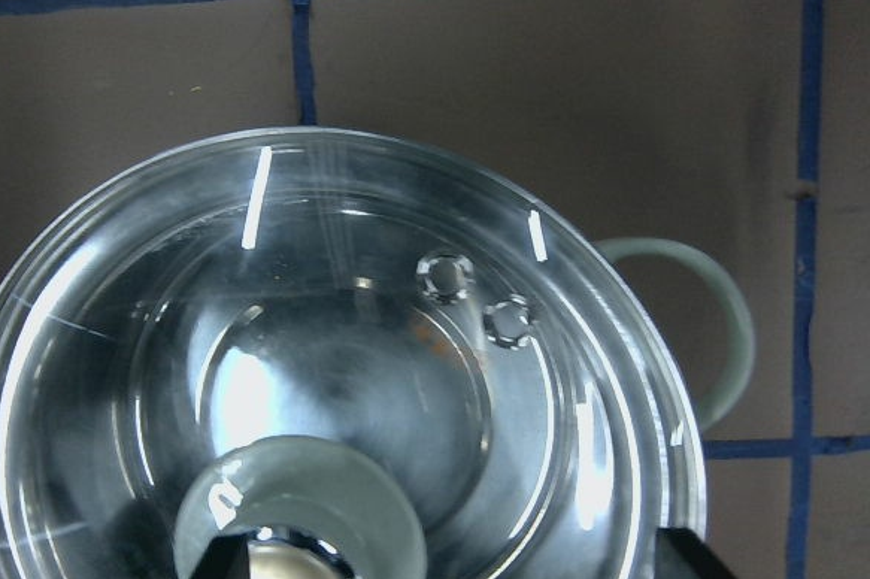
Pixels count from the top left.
<question>sideways and vertical correction to aim the gripper at the lid at [357, 290] in centimeters? Return JSON. Count right and down as positive.</question>
<answer>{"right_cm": -2.9, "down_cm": -4.6}</answer>
<question>How far does the hand need to go straight ahead to be even with the lid at [357, 290] in centimeters? Return JSON.</question>
<answer>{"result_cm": 14.0}</answer>
